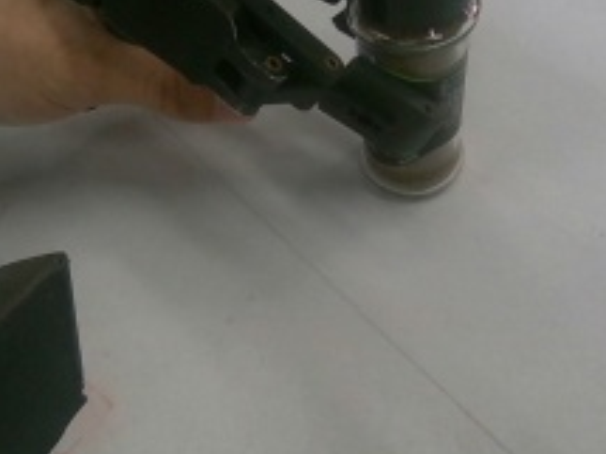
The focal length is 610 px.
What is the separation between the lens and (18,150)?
287 mm

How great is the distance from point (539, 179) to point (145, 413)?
0.565 ft

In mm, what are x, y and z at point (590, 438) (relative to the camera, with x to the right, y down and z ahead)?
(88, 65, 183)

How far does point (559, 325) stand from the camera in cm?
20.5

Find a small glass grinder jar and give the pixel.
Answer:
(412, 54)

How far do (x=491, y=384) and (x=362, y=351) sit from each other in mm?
44

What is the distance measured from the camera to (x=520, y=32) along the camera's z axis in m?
0.293

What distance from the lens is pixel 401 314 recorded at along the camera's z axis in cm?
21.5

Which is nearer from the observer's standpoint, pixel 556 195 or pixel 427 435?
pixel 427 435

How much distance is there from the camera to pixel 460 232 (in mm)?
232

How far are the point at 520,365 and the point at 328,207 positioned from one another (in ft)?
0.310

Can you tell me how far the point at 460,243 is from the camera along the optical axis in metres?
0.229

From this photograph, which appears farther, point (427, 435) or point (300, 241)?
point (300, 241)

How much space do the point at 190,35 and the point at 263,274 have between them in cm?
9.6

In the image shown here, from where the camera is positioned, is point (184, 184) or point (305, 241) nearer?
point (305, 241)

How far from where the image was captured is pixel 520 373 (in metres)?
0.197

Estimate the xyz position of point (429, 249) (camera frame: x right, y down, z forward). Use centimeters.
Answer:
(4.8, 0.9, 22.9)

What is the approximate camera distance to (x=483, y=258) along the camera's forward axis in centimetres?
22.4
